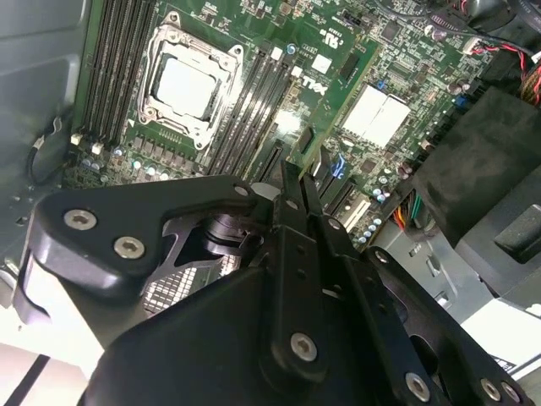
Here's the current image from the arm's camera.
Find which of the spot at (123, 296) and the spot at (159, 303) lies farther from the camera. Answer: spot at (159, 303)
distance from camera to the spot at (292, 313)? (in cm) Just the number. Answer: 7.2
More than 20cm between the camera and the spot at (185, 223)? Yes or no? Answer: no
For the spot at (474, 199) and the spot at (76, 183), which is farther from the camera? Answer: spot at (76, 183)
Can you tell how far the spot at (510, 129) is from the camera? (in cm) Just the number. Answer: 21.9
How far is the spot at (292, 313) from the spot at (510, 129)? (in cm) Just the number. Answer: 22.5
